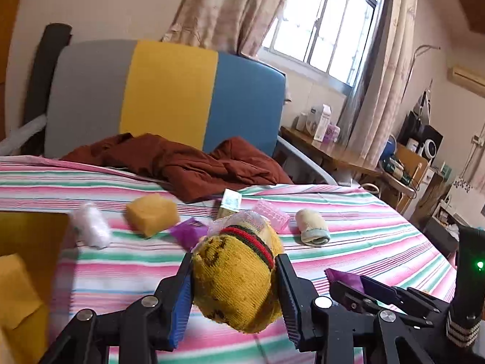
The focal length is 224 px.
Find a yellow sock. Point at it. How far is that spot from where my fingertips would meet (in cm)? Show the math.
Where the fingertips would meet: at (234, 258), depth ≈ 13.1 cm
Yellow sock: at (236, 280), depth ≈ 9.4 cm
Forward = object depth - fingertip depth = 9.4 - 13.1 = -3.7 cm
Right of the fingertips ≈ 0.1 cm
Down from the fingertips ≈ 0.1 cm
Total distance = √(forward² + right² + down²) = √((-3.7)² + 0.1² + 0.1²) = 3.7 cm
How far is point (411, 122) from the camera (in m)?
1.737
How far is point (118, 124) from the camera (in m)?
0.815
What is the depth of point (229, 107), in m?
0.955
